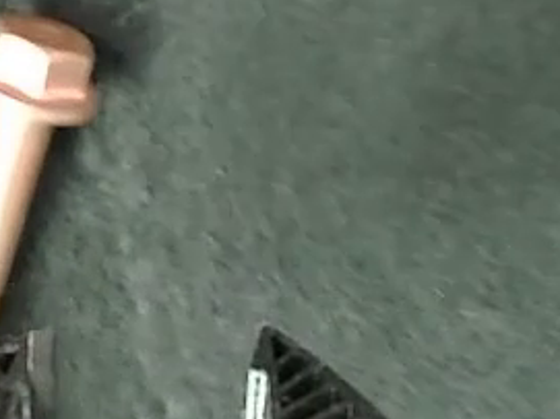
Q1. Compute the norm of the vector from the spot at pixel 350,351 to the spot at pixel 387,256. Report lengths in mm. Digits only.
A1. 20

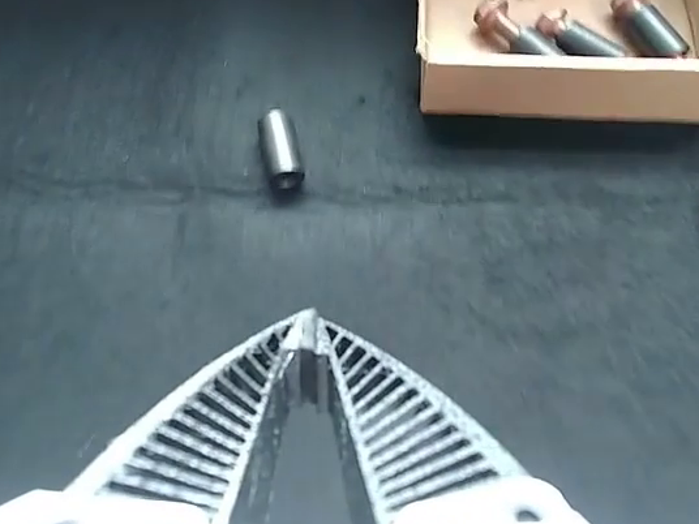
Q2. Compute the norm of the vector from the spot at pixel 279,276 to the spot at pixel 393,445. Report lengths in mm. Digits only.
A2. 175

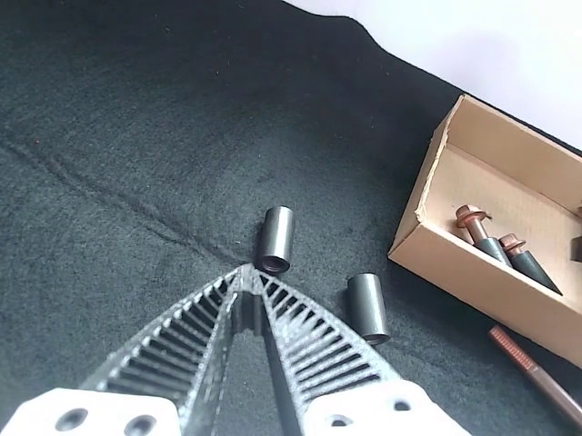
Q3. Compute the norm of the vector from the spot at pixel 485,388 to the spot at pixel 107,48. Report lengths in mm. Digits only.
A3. 307

